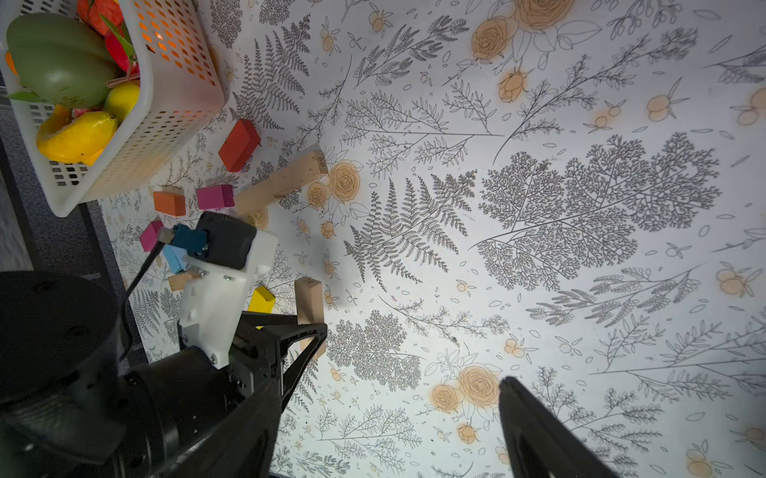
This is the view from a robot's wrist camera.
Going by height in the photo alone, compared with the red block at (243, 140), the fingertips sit lower.
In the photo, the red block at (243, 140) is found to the left of the gripper.
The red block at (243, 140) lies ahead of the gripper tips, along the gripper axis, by 11 in.
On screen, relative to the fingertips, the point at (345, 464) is lower.
